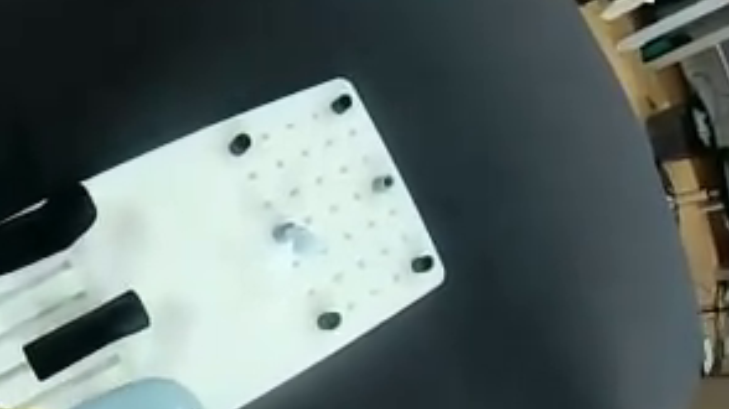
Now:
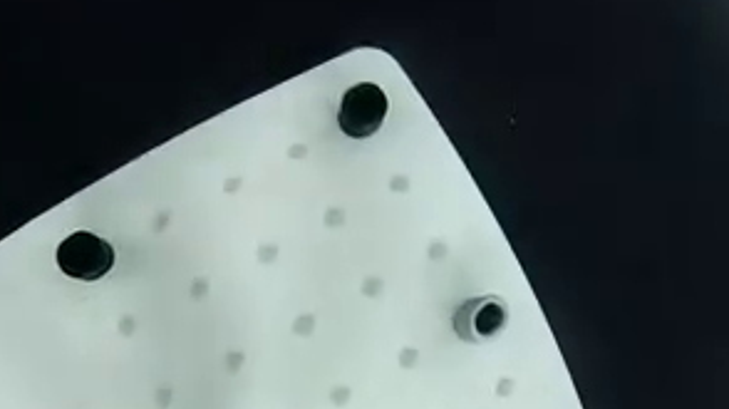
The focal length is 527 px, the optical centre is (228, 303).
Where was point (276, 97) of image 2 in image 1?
[305, 94]
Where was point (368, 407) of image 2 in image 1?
[343, 214]
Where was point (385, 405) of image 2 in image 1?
[350, 213]
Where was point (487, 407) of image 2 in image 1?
[386, 219]
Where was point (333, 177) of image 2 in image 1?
[328, 127]
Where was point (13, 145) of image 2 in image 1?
[185, 93]
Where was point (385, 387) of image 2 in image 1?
[349, 207]
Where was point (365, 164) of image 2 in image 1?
[340, 124]
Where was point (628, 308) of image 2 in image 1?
[441, 191]
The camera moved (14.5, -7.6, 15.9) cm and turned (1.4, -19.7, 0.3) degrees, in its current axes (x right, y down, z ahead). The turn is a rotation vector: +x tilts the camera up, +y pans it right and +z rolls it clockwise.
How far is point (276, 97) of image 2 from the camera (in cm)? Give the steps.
Match in image 1: (305, 94)
Lens distortion: too large to triangulate
Depth by eye ~ 13.4 cm
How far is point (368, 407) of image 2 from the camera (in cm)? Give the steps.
Match in image 1: (343, 214)
Lens distortion: small
Without the rotation = (343, 214) rotated by (-1.4, 19.7, -0.3) degrees = (556, 214)
Shift in y = 214 - 407 = -193 px
Pixels from centre = 214 - 303 = -89 px
Depth = (focal length * move down - pixels from centre * move ahead) / shift = (527 * (-7.6) - (-89) * 15.9) / (-193) = (-4005.2 - (-1415.1)) / (-193) = -2590.1 / (-193) = 13.4 cm
